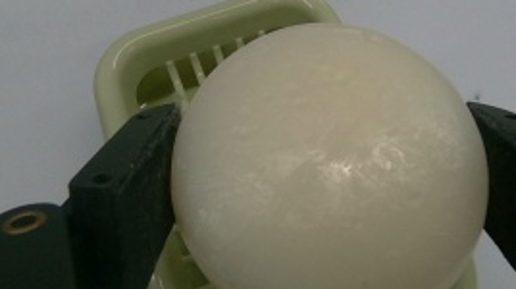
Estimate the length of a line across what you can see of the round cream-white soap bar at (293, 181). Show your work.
True span ~ 6.0 cm
Endpoints: (172, 181), (486, 181)
Apparent span = 486 - 172 = 314 px
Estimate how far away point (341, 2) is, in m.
0.19
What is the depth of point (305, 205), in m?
0.07
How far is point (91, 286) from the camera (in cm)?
6.9
